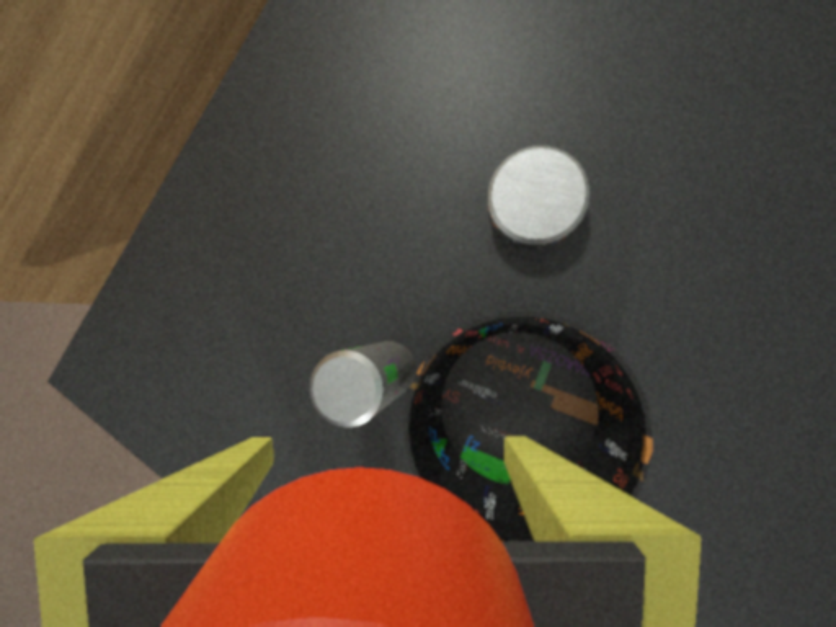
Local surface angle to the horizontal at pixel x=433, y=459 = 81°
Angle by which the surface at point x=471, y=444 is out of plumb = 90°
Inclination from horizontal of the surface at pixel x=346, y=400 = 0°
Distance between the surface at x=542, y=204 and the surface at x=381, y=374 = 20 cm
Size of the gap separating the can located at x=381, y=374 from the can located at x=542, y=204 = 14 cm
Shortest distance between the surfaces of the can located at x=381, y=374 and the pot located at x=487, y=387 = 1 cm
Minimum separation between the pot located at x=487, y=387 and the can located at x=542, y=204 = 6 cm
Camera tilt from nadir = 10°
